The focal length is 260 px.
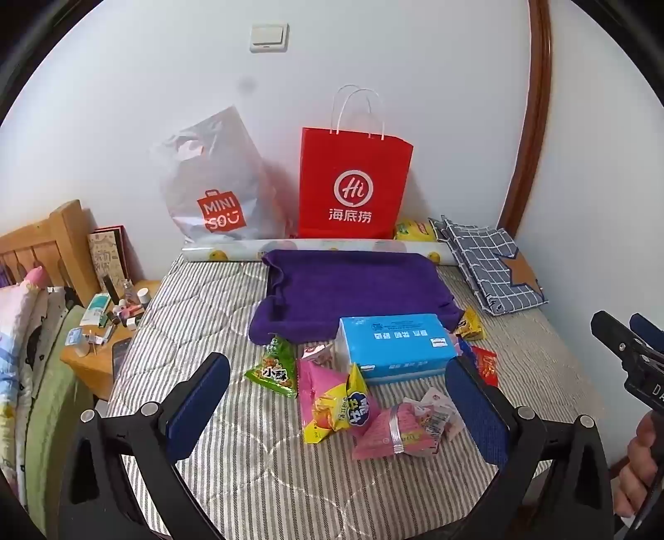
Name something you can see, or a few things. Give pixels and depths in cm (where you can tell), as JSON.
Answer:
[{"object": "striped mattress", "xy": [233, 478], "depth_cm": 20.3}, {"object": "purple towel", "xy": [353, 291], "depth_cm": 48.4}, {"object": "cluttered bedside table", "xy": [104, 332]}, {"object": "grey plastic bag", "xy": [212, 187], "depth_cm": 42.8}, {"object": "blue tissue pack", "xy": [396, 347], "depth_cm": 31.5}, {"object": "red paper bag", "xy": [353, 187], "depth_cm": 51.8}]

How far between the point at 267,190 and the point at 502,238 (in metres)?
0.656

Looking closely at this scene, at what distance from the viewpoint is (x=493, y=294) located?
1.560 ft

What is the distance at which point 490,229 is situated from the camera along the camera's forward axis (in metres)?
0.661

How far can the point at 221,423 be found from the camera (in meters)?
0.256

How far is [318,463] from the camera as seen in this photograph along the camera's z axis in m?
0.236

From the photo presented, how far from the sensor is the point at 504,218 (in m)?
0.724

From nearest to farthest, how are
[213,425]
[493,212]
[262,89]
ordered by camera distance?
[213,425], [262,89], [493,212]

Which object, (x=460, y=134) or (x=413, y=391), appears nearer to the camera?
(x=413, y=391)

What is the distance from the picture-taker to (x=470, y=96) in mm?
496

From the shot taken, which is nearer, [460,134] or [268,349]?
[268,349]

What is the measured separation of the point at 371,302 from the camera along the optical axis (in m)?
0.464

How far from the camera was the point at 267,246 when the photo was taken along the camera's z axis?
0.510 metres

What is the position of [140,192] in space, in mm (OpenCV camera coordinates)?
(-560, -258, 536)

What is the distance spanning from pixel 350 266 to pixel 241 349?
11.27 inches

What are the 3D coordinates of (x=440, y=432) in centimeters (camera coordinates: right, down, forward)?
(13.0, 18.8, 26.3)

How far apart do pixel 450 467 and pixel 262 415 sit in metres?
0.245

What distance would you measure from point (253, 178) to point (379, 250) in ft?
1.000
